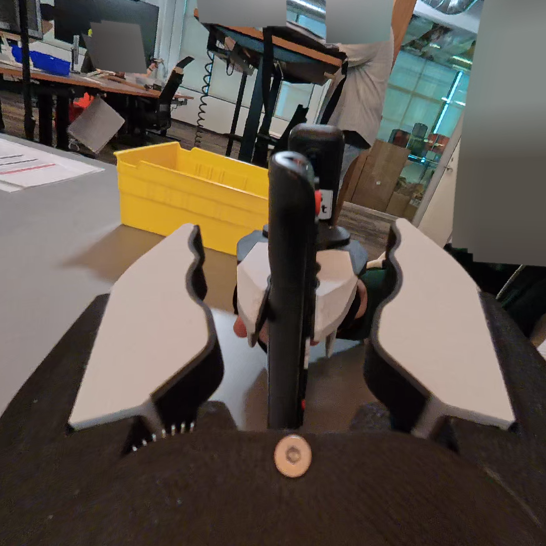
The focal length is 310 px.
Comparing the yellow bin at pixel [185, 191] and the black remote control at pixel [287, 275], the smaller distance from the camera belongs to the black remote control.
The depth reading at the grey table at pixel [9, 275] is 0.317 metres.
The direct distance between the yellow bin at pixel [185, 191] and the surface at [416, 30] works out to 5.601 metres.
